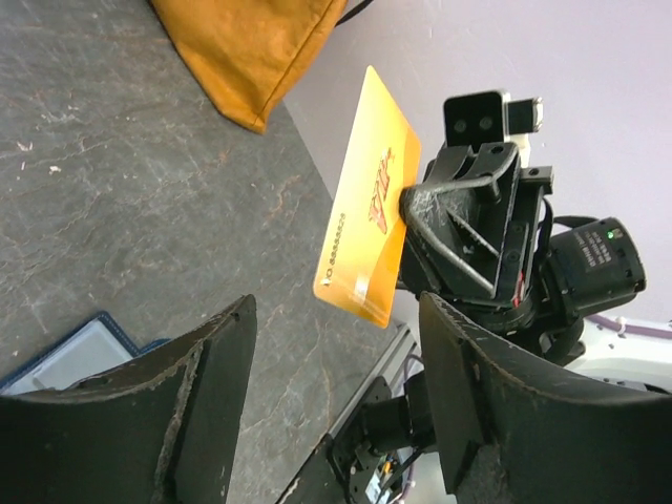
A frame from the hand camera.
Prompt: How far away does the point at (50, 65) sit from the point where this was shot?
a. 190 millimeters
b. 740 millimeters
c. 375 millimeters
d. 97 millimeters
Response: c

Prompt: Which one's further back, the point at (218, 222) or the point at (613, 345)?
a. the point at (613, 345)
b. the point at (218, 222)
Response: b

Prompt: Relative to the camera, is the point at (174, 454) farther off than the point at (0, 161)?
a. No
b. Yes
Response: a

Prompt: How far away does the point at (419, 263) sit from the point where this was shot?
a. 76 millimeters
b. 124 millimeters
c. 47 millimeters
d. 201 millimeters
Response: d

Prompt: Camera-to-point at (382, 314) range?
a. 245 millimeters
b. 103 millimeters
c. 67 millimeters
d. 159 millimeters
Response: d

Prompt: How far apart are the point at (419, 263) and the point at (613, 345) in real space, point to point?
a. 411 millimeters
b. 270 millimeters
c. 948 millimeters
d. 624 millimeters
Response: b

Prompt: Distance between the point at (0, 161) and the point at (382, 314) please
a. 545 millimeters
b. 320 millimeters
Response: b

